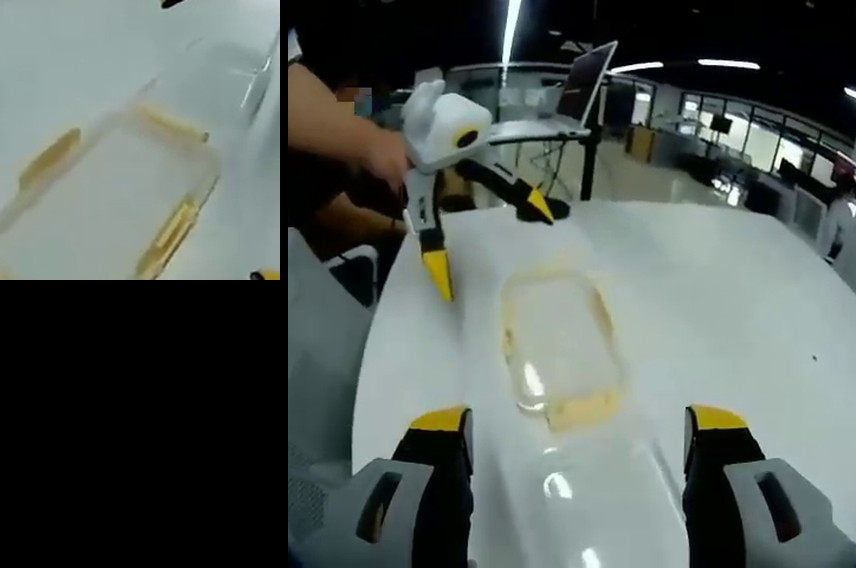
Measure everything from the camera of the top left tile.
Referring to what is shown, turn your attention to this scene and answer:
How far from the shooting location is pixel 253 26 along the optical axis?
414 mm

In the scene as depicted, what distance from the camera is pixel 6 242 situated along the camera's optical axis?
18.2cm

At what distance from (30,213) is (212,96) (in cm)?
20.0

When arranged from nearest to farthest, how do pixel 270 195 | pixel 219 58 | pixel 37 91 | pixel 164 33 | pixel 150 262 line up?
pixel 150 262 → pixel 270 195 → pixel 37 91 → pixel 219 58 → pixel 164 33

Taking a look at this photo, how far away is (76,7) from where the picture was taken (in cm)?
47.2

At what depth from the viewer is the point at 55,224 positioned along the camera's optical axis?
195 mm

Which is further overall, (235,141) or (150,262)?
(235,141)

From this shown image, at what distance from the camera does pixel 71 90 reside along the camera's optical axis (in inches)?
11.82

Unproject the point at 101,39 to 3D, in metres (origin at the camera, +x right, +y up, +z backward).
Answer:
(-0.048, 0.133, -0.379)

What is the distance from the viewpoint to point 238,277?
16.9cm

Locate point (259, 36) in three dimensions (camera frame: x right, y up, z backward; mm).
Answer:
(175, 146, -391)

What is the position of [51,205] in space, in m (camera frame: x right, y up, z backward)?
(-0.062, -0.047, -0.205)

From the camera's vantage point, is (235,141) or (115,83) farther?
(115,83)

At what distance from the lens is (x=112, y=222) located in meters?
0.197

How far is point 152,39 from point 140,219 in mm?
256

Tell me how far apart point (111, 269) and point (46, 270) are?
41mm

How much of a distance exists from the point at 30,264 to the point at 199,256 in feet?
0.355

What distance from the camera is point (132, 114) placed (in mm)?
272

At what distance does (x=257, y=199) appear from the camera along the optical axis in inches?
8.21

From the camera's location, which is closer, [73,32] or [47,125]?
[47,125]

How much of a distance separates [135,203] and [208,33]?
0.922ft

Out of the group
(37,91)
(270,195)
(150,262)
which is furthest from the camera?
(37,91)

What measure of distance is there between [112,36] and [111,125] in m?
0.176
